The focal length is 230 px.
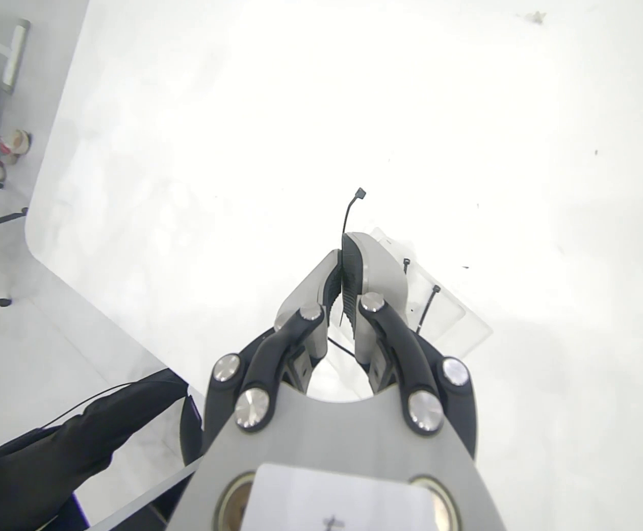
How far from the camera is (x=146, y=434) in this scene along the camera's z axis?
1.334 meters

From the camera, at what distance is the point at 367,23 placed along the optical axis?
17.8 cm

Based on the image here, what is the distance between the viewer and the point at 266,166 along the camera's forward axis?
0.221 meters

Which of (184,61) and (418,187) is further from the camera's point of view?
(184,61)

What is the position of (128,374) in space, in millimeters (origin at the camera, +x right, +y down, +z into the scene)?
(-1039, 582, 1393)

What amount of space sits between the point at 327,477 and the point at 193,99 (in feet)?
1.098

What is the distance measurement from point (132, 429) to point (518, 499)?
897mm

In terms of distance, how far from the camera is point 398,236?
0.588ft

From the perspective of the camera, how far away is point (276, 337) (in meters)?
0.081

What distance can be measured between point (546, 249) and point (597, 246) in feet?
0.090

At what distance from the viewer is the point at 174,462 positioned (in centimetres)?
126.1

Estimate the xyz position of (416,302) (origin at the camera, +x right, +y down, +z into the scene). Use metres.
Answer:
(0.076, 0.028, 0.177)

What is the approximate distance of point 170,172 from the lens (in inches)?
10.48

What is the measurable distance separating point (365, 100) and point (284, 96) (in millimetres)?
82

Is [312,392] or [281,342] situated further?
[312,392]

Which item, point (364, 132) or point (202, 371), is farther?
point (202, 371)

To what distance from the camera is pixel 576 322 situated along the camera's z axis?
5.53 inches

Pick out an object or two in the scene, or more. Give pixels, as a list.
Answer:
- spare tie (406, 262)
- zip tie (361, 193)
- clear tray (453, 317)
